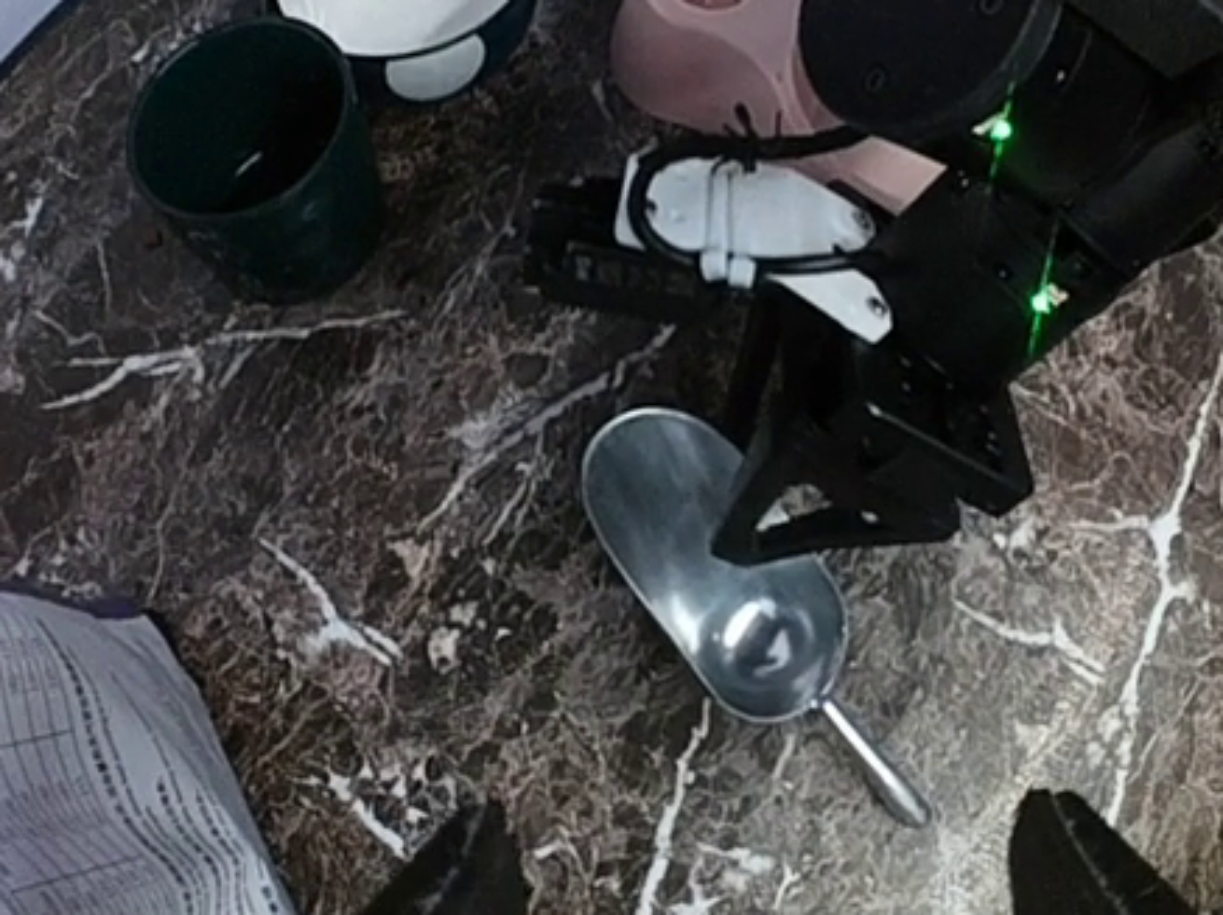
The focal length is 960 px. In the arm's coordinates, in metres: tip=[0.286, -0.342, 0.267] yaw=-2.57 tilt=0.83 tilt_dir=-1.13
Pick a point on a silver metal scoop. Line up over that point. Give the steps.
Silver metal scoop: pixel (762, 630)
Going straight down, the gripper lands at: (671, 763)
Gap right in the picture: about 0.030 m
Gap up in the picture: about 0.047 m
Picture right, in the arm's axes = (cos(yaw), sin(yaw)) = (cos(-2.57), sin(-2.57)) = (-0.841, -0.541)
Picture up, in the arm's axes = (-sin(yaw), cos(yaw)) = (0.541, -0.841)
Move = gap right * picture right + gap up * picture up = 0.030 * (-0.841, -0.541) + 0.047 * (0.541, -0.841) = (0.000, -0.056) m
Target = tip + move = (0.286, -0.342) + (0.000, -0.056) = (0.286, -0.398) m
Length of the move = sqrt(0.000^2 + (-0.056)^2) = 0.056 m
Lined up before the move (within 0.02 m)? 0.056 >= 0.02, so no
